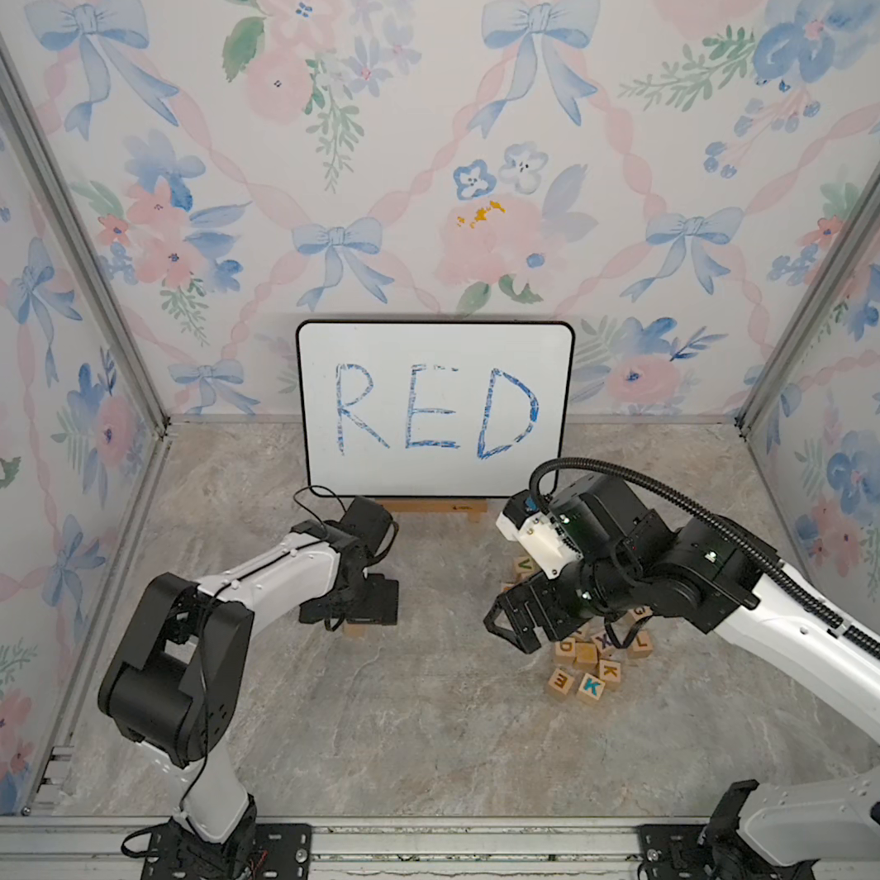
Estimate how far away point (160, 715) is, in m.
0.48
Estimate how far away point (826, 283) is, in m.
1.00
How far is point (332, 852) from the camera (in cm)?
77.4
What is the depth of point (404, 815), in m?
0.79
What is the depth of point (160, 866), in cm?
75.0
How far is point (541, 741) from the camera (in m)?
0.85
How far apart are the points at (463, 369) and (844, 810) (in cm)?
68.9
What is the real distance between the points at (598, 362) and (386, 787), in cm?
82.0
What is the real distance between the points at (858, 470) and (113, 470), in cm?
125.2
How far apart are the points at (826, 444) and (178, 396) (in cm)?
119.0
